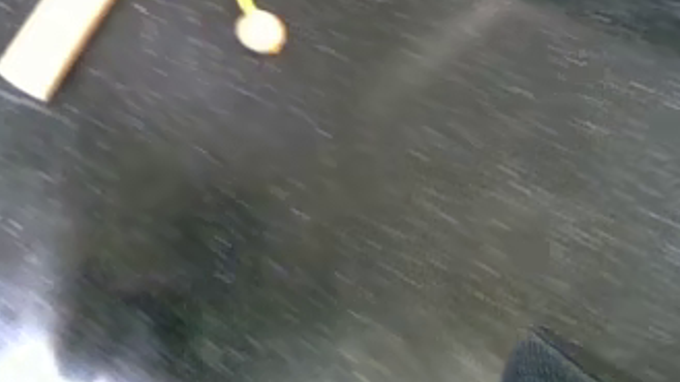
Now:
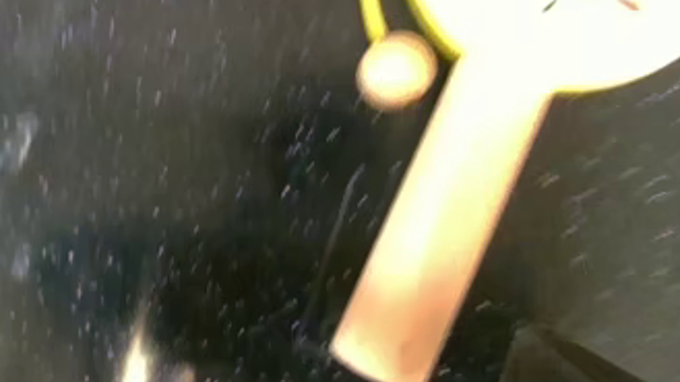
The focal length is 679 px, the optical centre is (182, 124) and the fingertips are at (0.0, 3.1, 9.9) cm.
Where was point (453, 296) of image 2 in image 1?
[67, 50]
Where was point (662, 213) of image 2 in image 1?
[192, 29]
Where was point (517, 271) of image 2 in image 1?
[117, 56]
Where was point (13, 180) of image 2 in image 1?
out of view
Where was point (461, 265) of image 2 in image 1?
[75, 36]
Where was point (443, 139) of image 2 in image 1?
out of view
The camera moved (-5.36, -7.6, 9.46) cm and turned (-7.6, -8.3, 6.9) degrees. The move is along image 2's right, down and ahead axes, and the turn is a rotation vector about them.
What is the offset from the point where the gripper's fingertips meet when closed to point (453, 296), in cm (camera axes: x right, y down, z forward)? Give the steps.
Match in image 1: (67, 50)
Lens distortion: small
Without the rotation = (67, 50) rotated by (7.6, 8.3, -6.9) degrees = (151, -32)
Parallax in y = -32 - 296 = -328 px
Pixels from centre = -32 - 124 = -156 px
Depth = (focal length * move down - pixels from centre * move ahead) / parallax = (679 * (-7.6) - (-156) * 9.46) / (-328) = (-5160.4 - (-1475.76)) / (-328) = -3684.64 / (-328) = 11.2 cm
Right of the camera = (x - centre x) * depth / focal length = (453 - 182) * 11.2 / 679 = 4.5 cm
Down from the camera = (y - centre y) * depth / focal length = (296 - 124) * 11.2 / 679 = 2.8 cm
From the fingertips = (right, down, depth) - fingertips = (4.5, 2.8, 11.2) - (0.0, 3.1, 9.9) = (4.5, -0.3, 1.3) cm
Between the fingers? maybe
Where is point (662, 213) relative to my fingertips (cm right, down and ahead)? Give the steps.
Match in image 1: (192, 29)
Lens distortion: small
Without the rotation = (192, 29) rotated by (7.6, 8.3, -6.9) degrees = (275, -73)
Parallax in x = 275 - 662 = -387 px
Pixels from centre = 275 - 182 = 93 px
Depth = (focal length * move right - pixels from centre * move ahead) / parallax = (679 * (-5.36) - 93 * 9.46) / (-387) = (-3639.44 - 879.78) / (-387) = -4519.22 / (-387) = 11.7 cm
Right of the camera = (x - centre x) * depth / focal length = (662 - 182) * 11.7 / 679 = 8.3 cm
Down from the camera = (y - centre y) * depth / focal length = (213 - 124) * 11.7 / 679 = 1.5 cm
From the fingertips = (right, down, depth) - fingertips = (8.3, 1.5, 11.7) - (0.0, 3.1, 9.9) = (8.3, -1.6, 1.8) cm
Between the fingers? no
